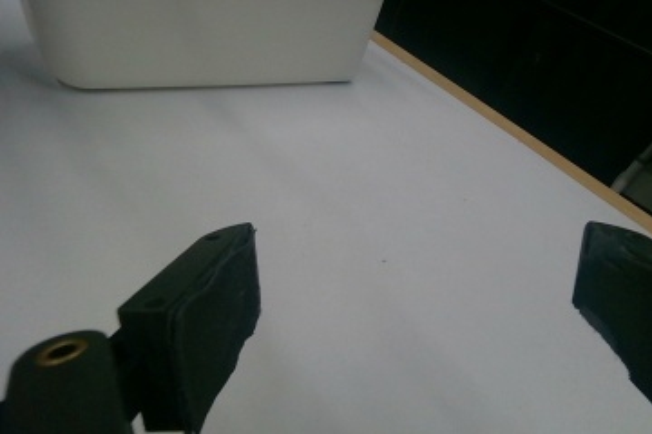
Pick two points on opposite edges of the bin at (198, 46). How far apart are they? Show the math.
True span ≈ 25.7 cm
Opposite edges: (38, 45), (366, 45)
Span in the image = 366 - 38 = 328 px
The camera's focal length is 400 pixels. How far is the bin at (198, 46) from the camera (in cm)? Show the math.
Distance from the camera = focal length * true span / span in the image = 400 * 25.7 / 328 = 31.3 cm
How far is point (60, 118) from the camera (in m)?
0.25
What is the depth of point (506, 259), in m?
0.28
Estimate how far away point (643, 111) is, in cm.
145.7
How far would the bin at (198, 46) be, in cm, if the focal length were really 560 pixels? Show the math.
Distance from the camera = focal length * true span / span in the image = 560 * 25.7 / 328 = 43.9 cm
